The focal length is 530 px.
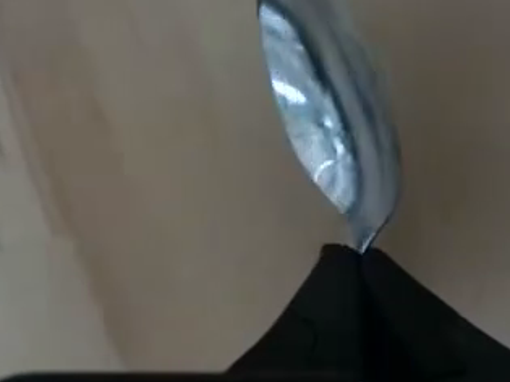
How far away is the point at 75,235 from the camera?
12.7cm

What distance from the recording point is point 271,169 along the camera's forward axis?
0.110 metres

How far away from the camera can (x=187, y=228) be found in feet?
0.391

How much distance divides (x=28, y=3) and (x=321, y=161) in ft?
0.231

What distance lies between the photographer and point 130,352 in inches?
5.16

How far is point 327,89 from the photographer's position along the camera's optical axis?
0.318 ft

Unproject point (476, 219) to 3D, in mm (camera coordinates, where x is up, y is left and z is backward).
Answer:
(-6, -46, -103)

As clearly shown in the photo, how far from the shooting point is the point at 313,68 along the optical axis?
9.7 centimetres

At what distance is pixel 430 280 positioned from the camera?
0.109 m

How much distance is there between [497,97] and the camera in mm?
97

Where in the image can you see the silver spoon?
(327, 101)

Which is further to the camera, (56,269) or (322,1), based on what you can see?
(56,269)

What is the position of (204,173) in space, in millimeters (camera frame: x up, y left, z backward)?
(4, 10, -115)

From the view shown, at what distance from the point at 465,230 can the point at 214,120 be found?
0.187 ft

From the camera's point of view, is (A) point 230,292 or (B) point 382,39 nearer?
(B) point 382,39

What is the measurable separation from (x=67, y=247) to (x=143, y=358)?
3.2cm

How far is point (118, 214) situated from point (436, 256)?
71 millimetres
